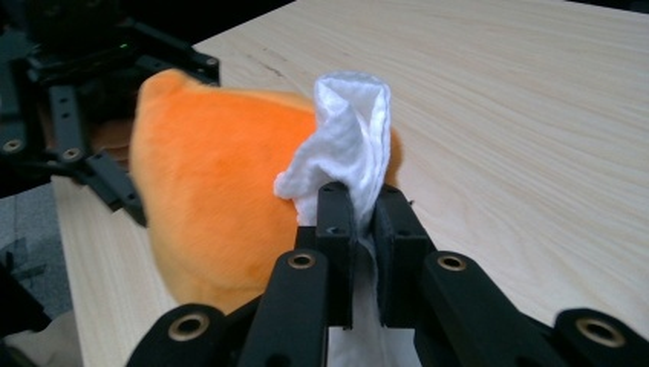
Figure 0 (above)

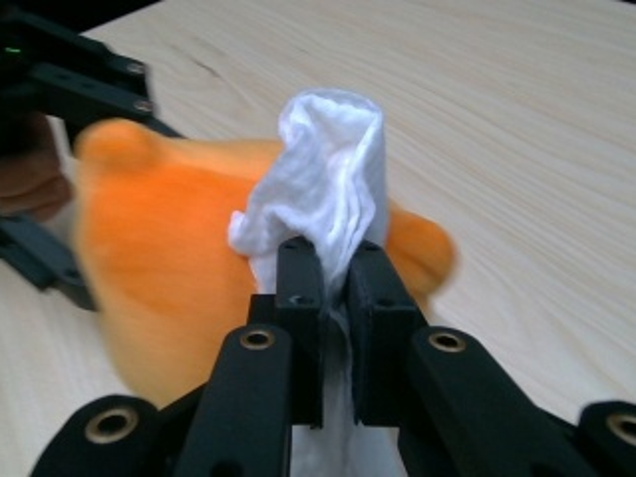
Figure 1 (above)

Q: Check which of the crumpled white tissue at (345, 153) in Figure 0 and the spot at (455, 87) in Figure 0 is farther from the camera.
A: In terms of distance to the camera, between the crumpled white tissue at (345, 153) in Figure 0 and the spot at (455, 87) in Figure 0 the larger belongs to the spot at (455, 87) in Figure 0.
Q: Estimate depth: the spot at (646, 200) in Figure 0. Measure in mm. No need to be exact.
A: Judging by eye, the spot at (646, 200) in Figure 0 is 210 millimeters from the camera.
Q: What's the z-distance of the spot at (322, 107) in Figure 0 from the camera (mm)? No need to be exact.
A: The depth of the spot at (322, 107) in Figure 0 is 109 millimeters.
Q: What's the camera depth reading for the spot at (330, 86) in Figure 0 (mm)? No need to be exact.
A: The camera depth at the spot at (330, 86) in Figure 0 is 120 millimeters.
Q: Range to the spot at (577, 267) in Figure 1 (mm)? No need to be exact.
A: The camera is separated from the spot at (577, 267) in Figure 1 by 239 millimeters.
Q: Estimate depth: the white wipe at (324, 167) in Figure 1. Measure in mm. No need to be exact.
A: The distance from the camera to the white wipe at (324, 167) in Figure 1 is 112 millimeters.
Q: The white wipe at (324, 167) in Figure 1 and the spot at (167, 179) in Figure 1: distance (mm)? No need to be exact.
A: Straight-line distance, the white wipe at (324, 167) in Figure 1 to the spot at (167, 179) in Figure 1: 51 millimeters.
